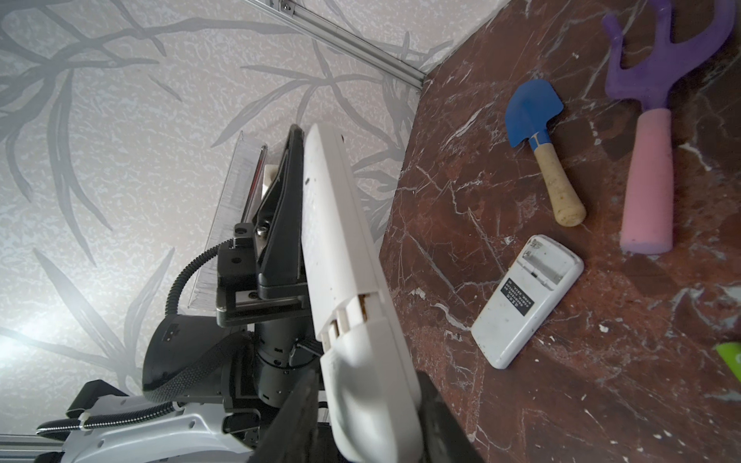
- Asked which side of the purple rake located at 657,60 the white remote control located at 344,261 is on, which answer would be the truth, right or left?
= left
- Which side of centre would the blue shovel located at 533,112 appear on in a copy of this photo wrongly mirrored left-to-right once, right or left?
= left
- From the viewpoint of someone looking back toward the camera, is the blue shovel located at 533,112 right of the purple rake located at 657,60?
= yes
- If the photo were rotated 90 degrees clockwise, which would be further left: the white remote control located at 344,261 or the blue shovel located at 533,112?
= the white remote control
